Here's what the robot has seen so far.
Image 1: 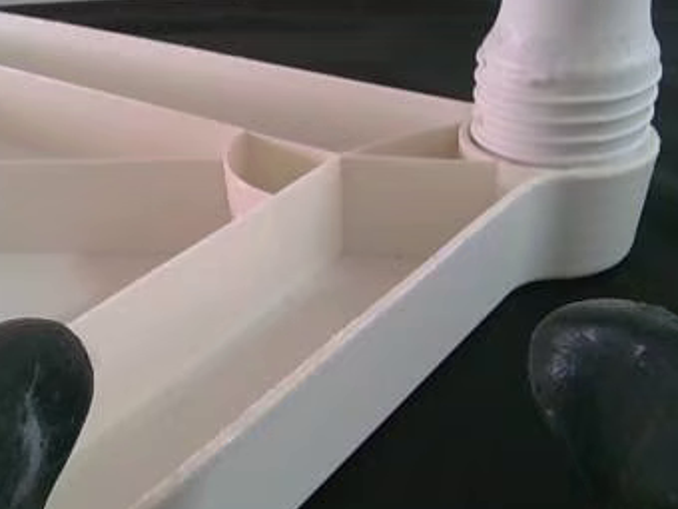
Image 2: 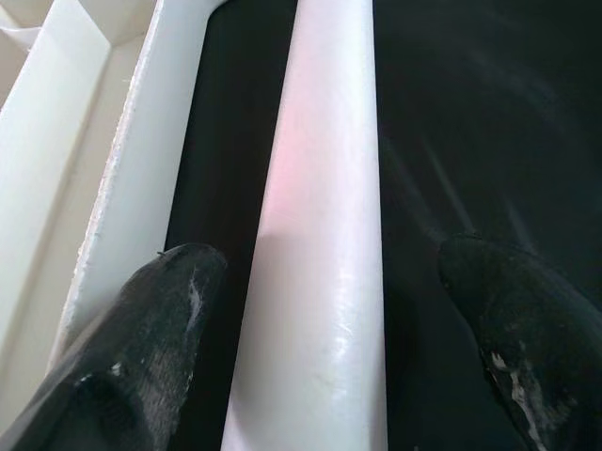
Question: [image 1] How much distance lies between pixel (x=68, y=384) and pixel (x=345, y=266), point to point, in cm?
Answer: About 14.5 cm

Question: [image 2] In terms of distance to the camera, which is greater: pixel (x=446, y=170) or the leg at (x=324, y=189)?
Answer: Pixel (x=446, y=170)

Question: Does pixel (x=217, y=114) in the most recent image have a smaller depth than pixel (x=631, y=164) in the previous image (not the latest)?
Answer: Yes

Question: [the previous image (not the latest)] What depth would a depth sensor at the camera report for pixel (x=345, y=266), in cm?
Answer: About 22.6 cm

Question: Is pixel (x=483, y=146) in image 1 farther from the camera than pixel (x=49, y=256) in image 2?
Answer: Yes

